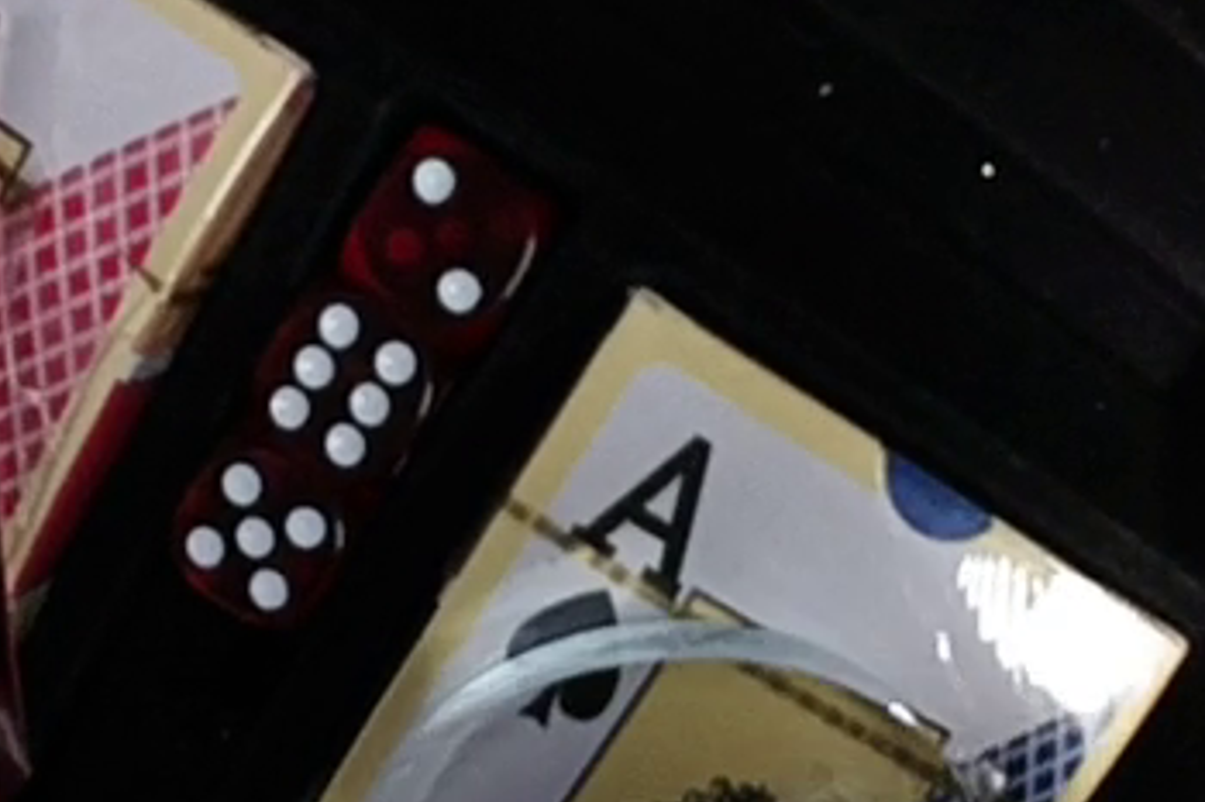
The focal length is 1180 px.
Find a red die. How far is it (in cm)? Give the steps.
Location: (449, 235)
Endpoints: (395, 312), (502, 168)
Size in the image = sqrt((502 - 395)**2 + (312 - 168)**2) = 179 px
Real size ~ 1.5 cm
Distance from the camera = focal length * real size / size in the image = 1180 * 1.5 / 179 = 9.9 cm
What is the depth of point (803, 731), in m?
0.099
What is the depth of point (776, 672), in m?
0.098
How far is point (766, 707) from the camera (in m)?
0.098
